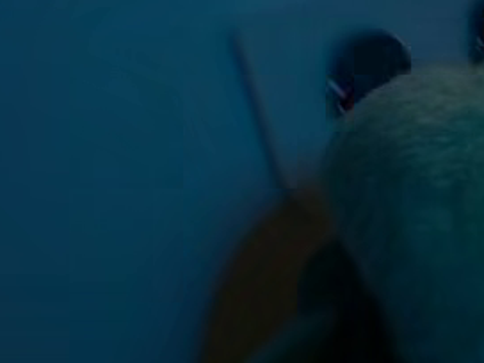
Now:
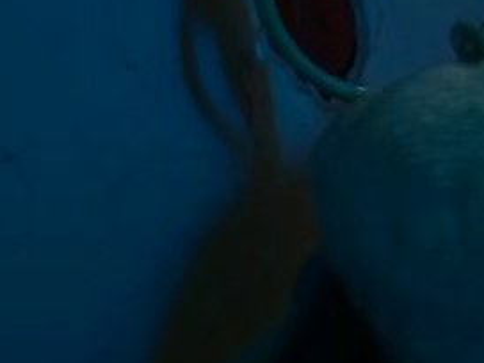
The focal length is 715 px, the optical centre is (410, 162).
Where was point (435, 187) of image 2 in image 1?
on the gripper
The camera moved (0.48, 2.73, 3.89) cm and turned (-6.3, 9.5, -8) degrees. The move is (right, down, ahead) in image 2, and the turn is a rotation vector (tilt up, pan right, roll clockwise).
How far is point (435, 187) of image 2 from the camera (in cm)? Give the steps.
Match in image 1: it moves with the camera, so can't triangulate
Depth by eye ≈ 6.7 cm
